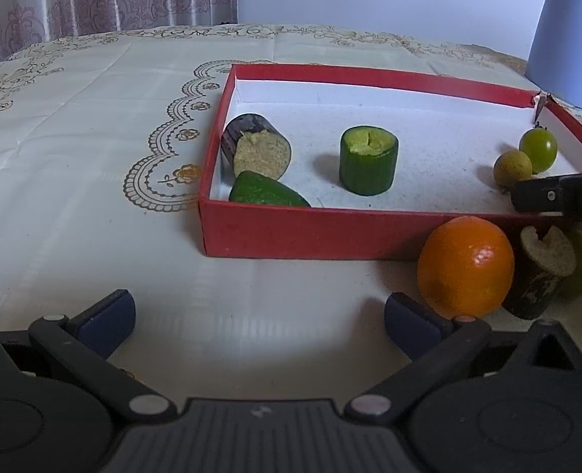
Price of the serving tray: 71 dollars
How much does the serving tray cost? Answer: 71 dollars
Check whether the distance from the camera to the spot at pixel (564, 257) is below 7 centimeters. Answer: Nope.
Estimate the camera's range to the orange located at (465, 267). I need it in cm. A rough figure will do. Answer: 14 centimeters.
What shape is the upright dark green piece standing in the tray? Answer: A short cylinder
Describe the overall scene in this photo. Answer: A white tray with red sides sits on a pale tablecloth with a brown decorative pattern. Cut dark and green pieces and small round fruits are in the tray, and an orange fruit is in front of it. Two dark gripper fingers reach in from the bottom of the view.
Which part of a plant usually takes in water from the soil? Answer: The roots
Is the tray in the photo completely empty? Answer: No, there are several pieces of produce in it.
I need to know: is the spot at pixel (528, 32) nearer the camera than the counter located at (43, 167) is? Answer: Nope.
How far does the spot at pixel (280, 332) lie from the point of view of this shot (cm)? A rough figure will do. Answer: 15 centimeters.
